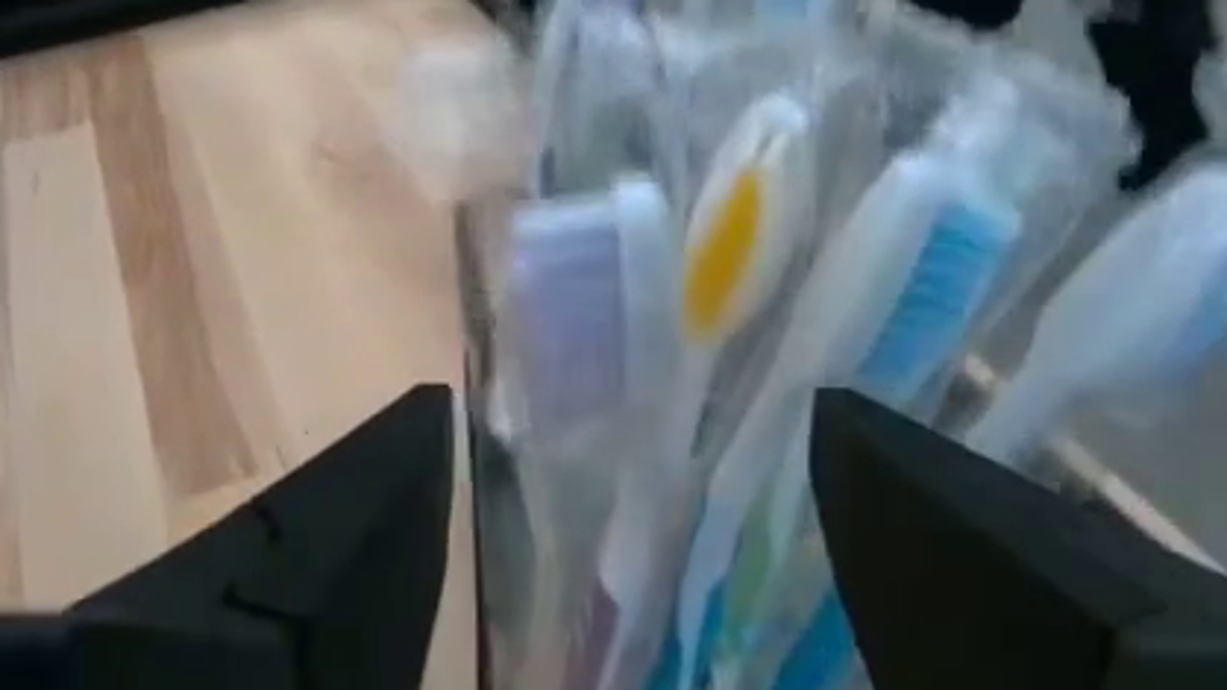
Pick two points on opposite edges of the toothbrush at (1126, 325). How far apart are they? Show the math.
Real span ≈ 1.6 cm
Opposite edges: (1074, 273), (1172, 371)
Apparent span = √((1172 - 1074)² + (371 - 273)²) = 139 px
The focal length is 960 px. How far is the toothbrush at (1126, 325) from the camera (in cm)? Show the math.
Depth = focal length × real span / apparent span = 960 × 1.6 / 139 = 11.1 cm
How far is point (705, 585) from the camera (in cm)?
12.7
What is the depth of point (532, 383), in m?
0.100
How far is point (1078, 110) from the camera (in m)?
0.107
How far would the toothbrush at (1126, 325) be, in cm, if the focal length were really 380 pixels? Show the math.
Depth = focal length × real span / apparent span = 380 × 1.6 / 139 = 4.4 cm
